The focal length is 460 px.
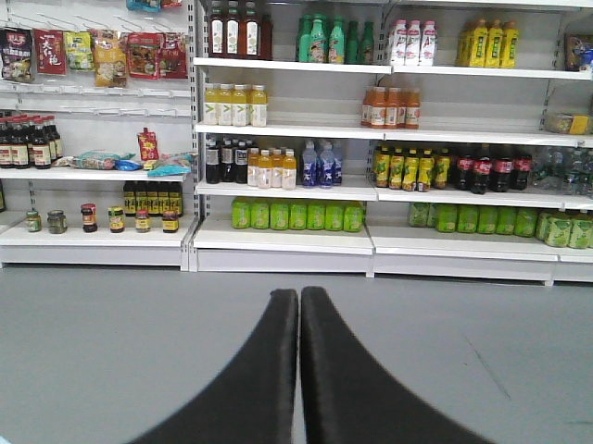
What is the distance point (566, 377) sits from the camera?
5.218 ft

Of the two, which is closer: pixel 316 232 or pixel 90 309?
pixel 90 309

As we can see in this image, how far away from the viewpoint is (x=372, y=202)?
2251 mm

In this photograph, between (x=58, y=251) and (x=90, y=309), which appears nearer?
(x=90, y=309)

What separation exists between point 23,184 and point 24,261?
0.483 meters

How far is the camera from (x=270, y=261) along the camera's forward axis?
2.026m

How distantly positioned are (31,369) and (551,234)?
2291 mm

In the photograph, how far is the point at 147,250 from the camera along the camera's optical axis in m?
2.011

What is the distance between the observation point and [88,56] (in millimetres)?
2288

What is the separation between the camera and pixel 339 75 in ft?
7.603

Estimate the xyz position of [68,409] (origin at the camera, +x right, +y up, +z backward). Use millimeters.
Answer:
(-675, -604, -1371)

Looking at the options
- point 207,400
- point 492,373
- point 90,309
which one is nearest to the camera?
point 207,400

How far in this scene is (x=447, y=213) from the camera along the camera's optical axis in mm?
2143

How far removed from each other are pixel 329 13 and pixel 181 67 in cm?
78.1

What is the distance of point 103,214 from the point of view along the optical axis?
2460 mm

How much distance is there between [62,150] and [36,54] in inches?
19.03

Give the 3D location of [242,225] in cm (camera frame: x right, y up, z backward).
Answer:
(-24.5, -8.5, -212.3)

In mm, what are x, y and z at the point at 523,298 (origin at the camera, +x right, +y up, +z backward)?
(1061, -424, -2134)

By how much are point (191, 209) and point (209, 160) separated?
1.294 ft

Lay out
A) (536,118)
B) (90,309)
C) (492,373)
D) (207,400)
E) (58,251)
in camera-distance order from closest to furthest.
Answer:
(207,400), (492,373), (90,309), (58,251), (536,118)

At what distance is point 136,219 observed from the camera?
82.12 inches

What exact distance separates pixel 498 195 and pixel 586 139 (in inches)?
18.03
